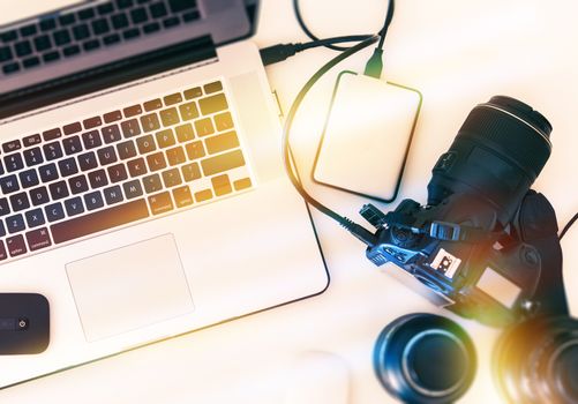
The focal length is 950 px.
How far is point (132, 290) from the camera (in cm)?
88.0
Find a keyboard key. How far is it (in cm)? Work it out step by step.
Location: (99, 221)
Edges: (52, 234), (145, 207)
Apparent size = √((145 − 52)² + (234 − 207)²) = 97 px
Real size ≈ 8.9 cm
Depth = focal length × real size / apparent size = 950 × 8.9 / 97 = 87.2 cm
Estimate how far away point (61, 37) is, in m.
0.800
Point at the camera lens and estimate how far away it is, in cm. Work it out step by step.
Location: (494, 156)
Edges: (430, 204), (539, 113)
Apparent size = √((539 − 430)² + (204 − 113)²) = 142 px
Real size ≈ 12.3 cm
Depth = focal length × real size / apparent size = 950 × 12.3 / 142 = 82.3 cm
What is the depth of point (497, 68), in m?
0.909
